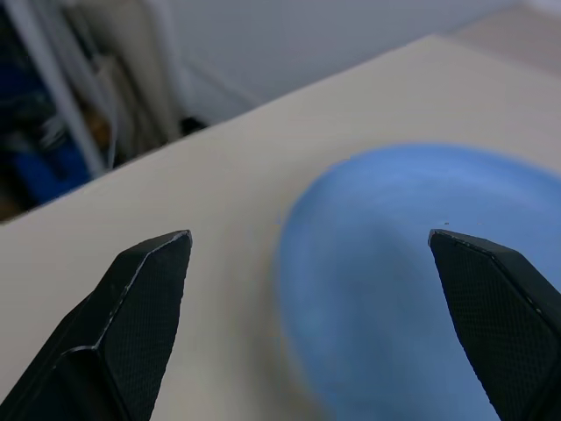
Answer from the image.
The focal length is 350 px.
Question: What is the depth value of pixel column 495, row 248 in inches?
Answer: 3.1

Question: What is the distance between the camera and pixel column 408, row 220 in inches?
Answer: 7.9

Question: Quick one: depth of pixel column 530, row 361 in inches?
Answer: 2.5

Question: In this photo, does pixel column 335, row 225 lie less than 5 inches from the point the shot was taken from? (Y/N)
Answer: N

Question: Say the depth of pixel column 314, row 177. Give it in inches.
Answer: 9.1

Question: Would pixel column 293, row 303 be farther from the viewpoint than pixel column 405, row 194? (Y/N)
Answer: N

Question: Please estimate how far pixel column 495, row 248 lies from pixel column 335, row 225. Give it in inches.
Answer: 4.6

